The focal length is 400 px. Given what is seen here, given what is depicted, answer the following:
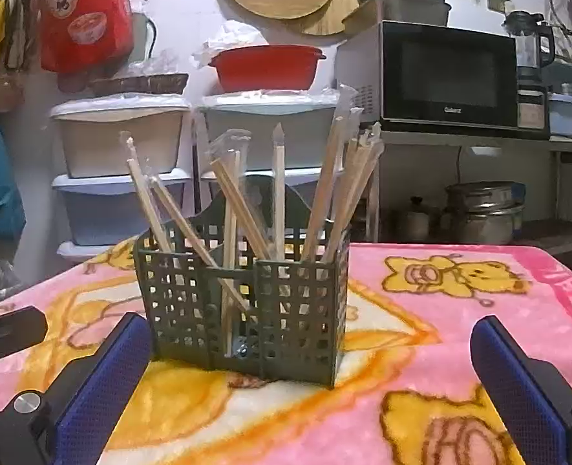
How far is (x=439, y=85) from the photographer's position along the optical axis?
0.892m

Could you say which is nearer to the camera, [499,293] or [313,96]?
[499,293]

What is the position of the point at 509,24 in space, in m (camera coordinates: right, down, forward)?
(0.739, -0.685, 1.035)

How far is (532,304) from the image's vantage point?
405 mm

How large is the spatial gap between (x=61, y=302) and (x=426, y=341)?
449 millimetres

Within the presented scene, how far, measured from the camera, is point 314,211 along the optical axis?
0.277 m

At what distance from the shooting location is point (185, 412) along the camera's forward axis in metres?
0.270

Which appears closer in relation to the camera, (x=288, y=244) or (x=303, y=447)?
(x=303, y=447)

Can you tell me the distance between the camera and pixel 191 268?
31.3cm

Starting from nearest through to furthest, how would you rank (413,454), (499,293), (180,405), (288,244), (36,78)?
(413,454) < (180,405) < (288,244) < (499,293) < (36,78)

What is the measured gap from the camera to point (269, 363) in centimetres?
31.5

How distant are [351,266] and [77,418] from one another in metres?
0.549

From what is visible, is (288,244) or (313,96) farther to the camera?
(313,96)

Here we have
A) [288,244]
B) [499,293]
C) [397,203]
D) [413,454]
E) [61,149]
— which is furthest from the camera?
[397,203]

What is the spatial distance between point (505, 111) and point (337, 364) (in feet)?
2.957

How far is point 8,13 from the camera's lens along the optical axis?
0.903 meters

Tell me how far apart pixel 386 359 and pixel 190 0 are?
1.186m

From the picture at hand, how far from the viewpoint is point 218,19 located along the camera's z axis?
1106 mm

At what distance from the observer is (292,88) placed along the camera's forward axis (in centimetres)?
92.4

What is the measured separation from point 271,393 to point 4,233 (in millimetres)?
1086

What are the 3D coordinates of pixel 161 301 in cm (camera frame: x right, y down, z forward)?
(-10.8, 6.0, 33.1)

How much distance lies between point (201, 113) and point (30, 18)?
0.746 meters

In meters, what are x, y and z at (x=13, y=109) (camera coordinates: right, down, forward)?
(-0.863, -0.366, 0.985)
